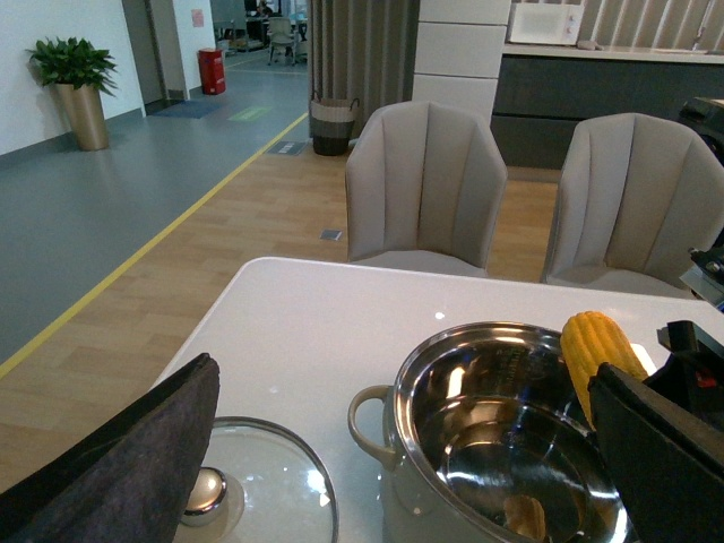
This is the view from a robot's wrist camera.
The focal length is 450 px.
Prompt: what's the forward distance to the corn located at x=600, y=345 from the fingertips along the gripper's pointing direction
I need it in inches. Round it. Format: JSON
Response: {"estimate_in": 7}

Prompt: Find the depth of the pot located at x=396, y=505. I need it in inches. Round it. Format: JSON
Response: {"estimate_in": 15}

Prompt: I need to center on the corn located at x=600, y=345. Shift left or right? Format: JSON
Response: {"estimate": "right"}

